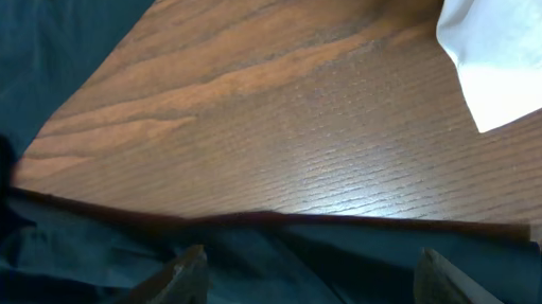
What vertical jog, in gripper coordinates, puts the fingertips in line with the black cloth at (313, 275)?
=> down by 3.8 in
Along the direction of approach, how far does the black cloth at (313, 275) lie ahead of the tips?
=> 3.8 in
